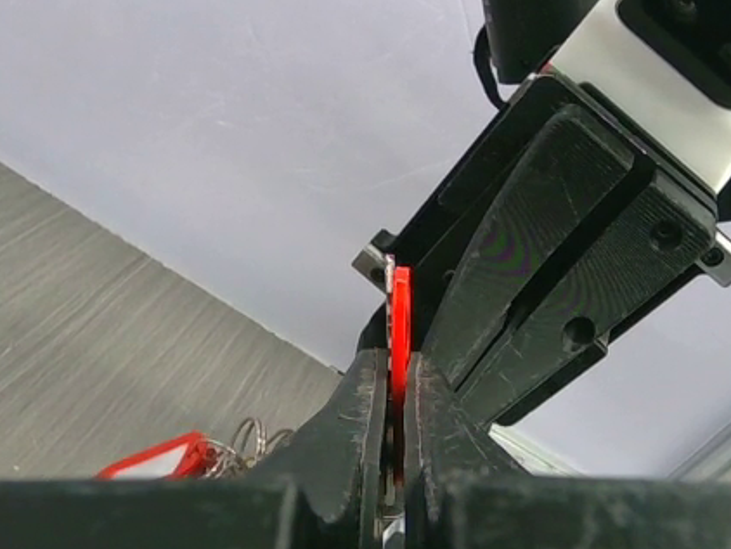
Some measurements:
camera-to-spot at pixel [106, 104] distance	67 cm
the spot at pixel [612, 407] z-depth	69 cm
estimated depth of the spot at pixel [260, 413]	58 cm
